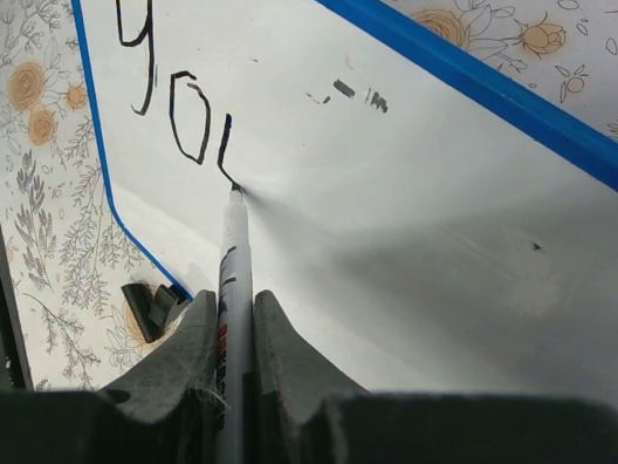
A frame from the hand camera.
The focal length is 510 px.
Operator: camera-to-pixel (332, 264) minus camera-to-pixel (503, 150)? Tell me briefly.
Robot: Approximately 2.8 inches.
Operator: Now find how far pixel (224, 50) is from pixel (27, 174). Tell me briefly.
Robot: About 11.5 inches, straight-line.
Operator: Measure how far pixel (276, 277) and pixel (503, 150) are from each other. Answer in a sentence.
Robot: They're about 4.8 inches apart.
Operator: What's the distance between pixel (471, 339) and pixel (185, 170)? Tell me briefly.
Robot: Approximately 5.1 inches.
